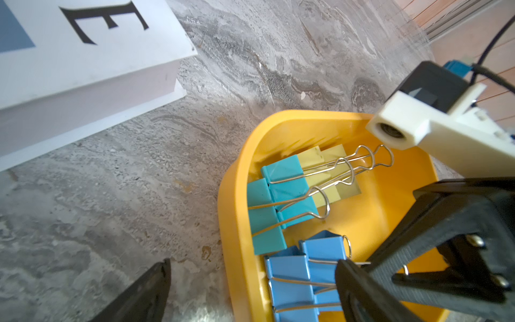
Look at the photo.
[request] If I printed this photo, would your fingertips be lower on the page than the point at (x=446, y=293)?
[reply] no
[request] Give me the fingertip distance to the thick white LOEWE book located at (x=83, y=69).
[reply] about 0.116 meters
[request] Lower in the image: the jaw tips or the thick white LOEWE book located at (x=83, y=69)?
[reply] the jaw tips
